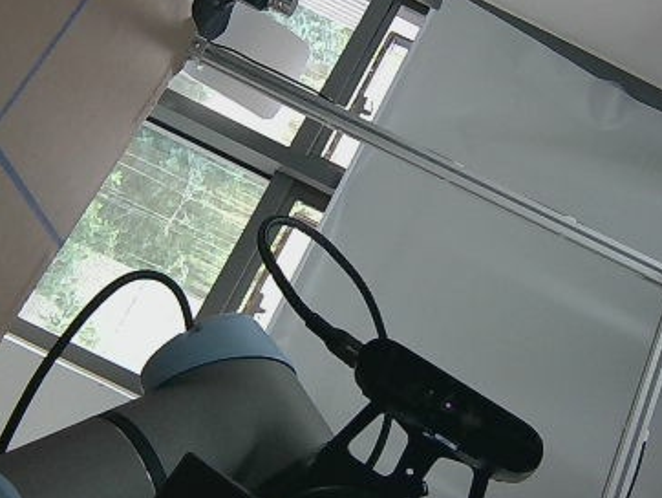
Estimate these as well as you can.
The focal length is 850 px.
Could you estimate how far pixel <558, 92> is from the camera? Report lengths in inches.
99.5 in
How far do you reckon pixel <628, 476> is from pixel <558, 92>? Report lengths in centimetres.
154.4 cm
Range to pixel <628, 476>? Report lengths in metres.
1.240 m
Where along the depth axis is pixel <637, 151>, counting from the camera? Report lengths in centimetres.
249.1 cm
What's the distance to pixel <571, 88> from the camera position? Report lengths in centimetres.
253.1 cm
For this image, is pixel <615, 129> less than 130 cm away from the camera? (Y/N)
N
